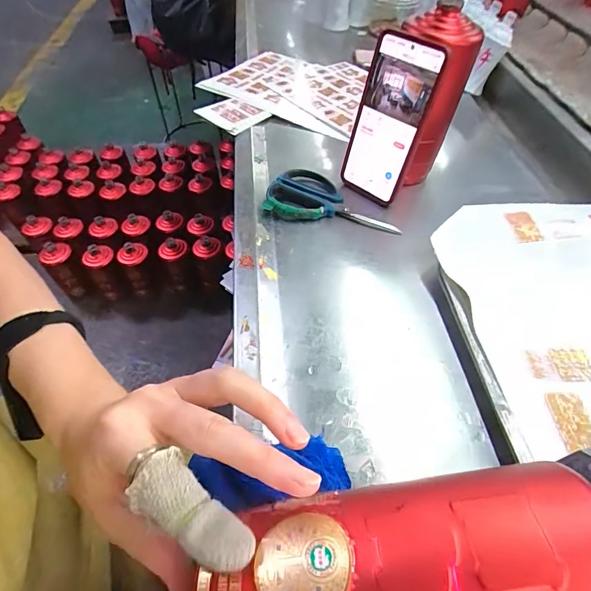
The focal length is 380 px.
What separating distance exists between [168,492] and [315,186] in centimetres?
40.8

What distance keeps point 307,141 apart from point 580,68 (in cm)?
60.1

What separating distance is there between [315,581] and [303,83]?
758 millimetres

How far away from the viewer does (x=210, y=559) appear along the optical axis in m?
0.15

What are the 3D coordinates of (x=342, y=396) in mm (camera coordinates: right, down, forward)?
(39, 85, 318)

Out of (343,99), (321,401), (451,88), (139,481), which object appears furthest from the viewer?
(343,99)

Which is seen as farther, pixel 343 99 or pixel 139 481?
pixel 343 99

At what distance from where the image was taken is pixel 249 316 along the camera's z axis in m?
0.36

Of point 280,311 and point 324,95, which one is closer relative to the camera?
point 280,311

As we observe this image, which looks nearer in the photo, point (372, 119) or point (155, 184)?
point (372, 119)

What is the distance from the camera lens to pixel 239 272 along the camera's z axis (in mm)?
398

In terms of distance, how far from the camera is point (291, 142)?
1.949ft

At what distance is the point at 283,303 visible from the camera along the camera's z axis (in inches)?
14.90

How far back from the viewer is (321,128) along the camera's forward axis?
23.72 inches

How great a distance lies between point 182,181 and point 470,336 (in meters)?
1.10

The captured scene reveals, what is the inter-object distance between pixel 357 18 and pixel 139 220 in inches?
30.23

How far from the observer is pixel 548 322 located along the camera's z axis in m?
0.43

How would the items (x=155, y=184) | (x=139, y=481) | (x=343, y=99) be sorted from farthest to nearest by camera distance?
(x=155, y=184) > (x=343, y=99) > (x=139, y=481)

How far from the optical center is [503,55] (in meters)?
0.70

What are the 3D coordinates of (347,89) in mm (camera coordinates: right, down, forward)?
(92, -367, 689)

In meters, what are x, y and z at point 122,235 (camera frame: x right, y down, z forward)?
(-0.496, -0.171, 1.093)

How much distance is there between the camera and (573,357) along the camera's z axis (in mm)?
342

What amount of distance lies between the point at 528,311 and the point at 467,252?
0.10 meters
